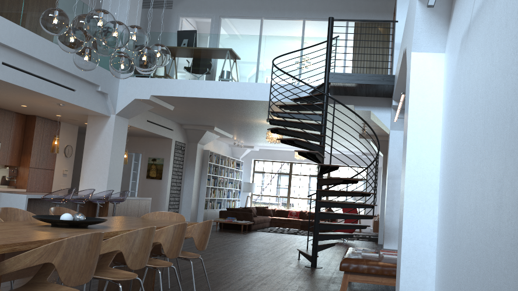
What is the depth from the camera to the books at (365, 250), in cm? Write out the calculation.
Edges: (355, 250), (375, 250)
Physical size parallel to the image plane: about 27.0 cm
Apparent size = 375 - 355 = 20 px
Focal length: about 520 px
Depth = focal length * physical size / apparent size = 520 * 27.0 / 20 = 702.0 cm
